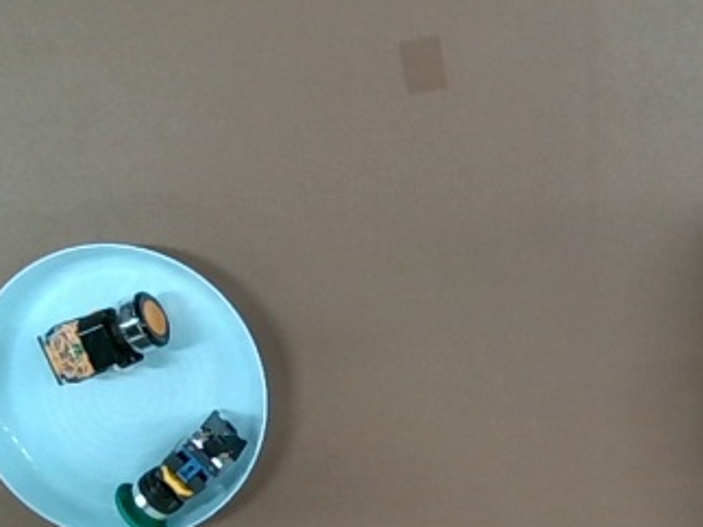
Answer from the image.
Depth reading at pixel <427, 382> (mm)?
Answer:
About 512 millimetres.
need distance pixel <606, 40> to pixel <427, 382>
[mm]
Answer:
About 225 millimetres.
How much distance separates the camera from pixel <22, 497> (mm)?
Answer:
Depth: 529 millimetres.
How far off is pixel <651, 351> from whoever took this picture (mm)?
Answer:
It's about 492 millimetres away.
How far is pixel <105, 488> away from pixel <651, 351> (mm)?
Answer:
That's roughly 352 millimetres.
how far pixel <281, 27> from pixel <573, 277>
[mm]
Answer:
roughly 224 millimetres
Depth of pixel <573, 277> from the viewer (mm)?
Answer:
The depth is 494 millimetres.
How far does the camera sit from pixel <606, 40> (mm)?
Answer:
It's roughly 481 millimetres from the lens.
